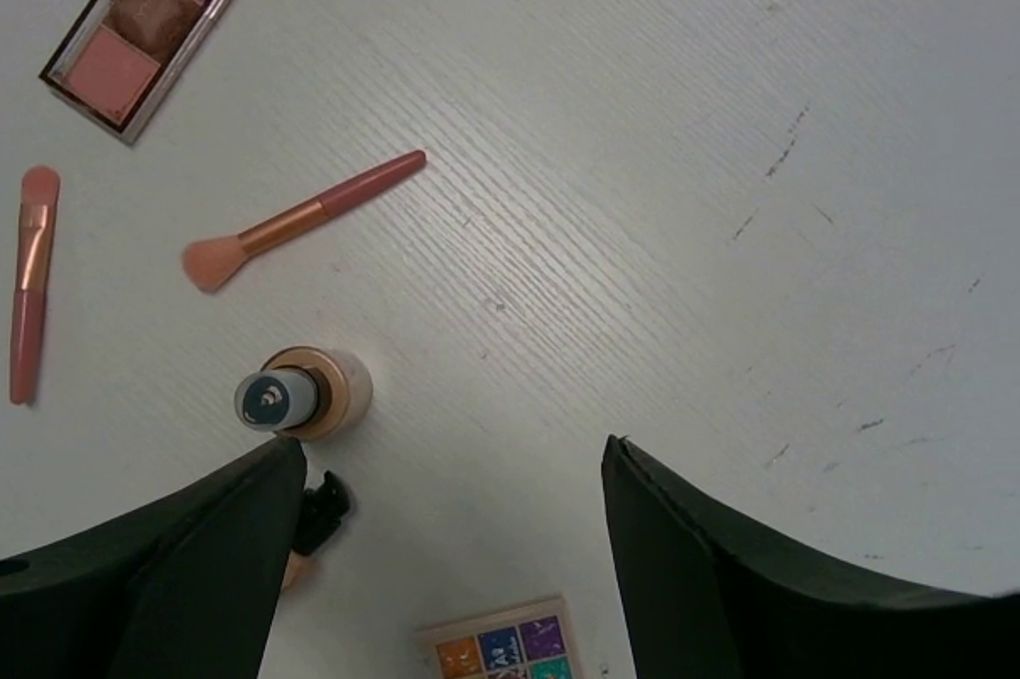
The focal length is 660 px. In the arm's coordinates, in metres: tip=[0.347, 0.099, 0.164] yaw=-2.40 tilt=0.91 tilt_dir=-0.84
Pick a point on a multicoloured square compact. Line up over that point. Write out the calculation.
Multicoloured square compact: at (507, 666)
Where the gripper would land: (464, 423)
Gap right in the picture ≈ 0.020 m
Gap up in the picture ≈ -0.109 m
Picture right, in the arm's axes = (cos(yaw), sin(yaw)) = (cos(-2.40), sin(-2.40)) = (-0.737, -0.675)
Picture up, in the arm's axes = (-sin(yaw), cos(yaw)) = (0.675, -0.737)
Move = gap right · picture right + gap up · picture up = 0.020 · (-0.737, -0.675) + (-0.109) · (0.675, -0.737) = (-0.088, 0.067) m
Goal = tip + move = (0.347, 0.099) + (-0.088, 0.067) = (0.259, 0.166) m
Distance to move = √((-0.088)² + 0.067²) = 0.111 m
Already lined up (within 0.02 m)? 0.111 ≥ 0.02, so no
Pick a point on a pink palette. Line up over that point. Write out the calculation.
Pink palette: at (132, 41)
Where the gripper would land: (464, 423)
Gap right in the picture ≈ -0.150 m
Gap up in the picture ≈ 0.171 m
Picture right, in the arm's axes = (cos(yaw), sin(yaw)) = (cos(-2.40), sin(-2.40)) = (-0.737, -0.675)
Picture up, in the arm's axes = (-sin(yaw), cos(yaw)) = (0.675, -0.737)
Move = gap right · picture right + gap up · picture up = -0.150 · (-0.737, -0.675) + 0.171 · (0.675, -0.737) = (0.226, -0.025) m
Goal = tip + move = (0.347, 0.099) + (0.226, -0.025) = (0.573, 0.074) m
Distance to move = √(0.226² + (-0.025)²) = 0.227 m
Already lined up (within 0.02 m)? 0.227 ≥ 0.02, so no
